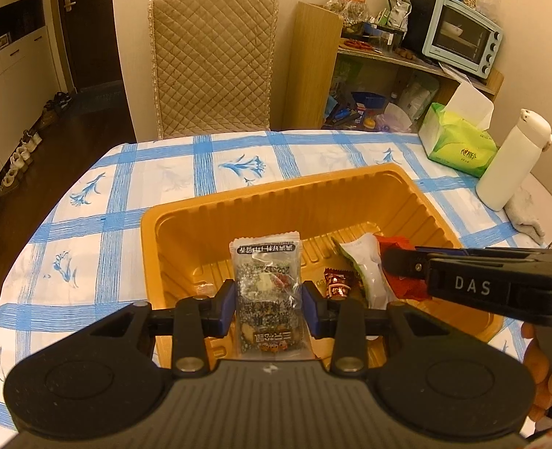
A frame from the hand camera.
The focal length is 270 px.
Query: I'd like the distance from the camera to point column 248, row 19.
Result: I'd say 72.0 cm.
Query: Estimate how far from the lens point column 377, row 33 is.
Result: About 75.2 cm.
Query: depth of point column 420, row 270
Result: That's 15.2 cm.
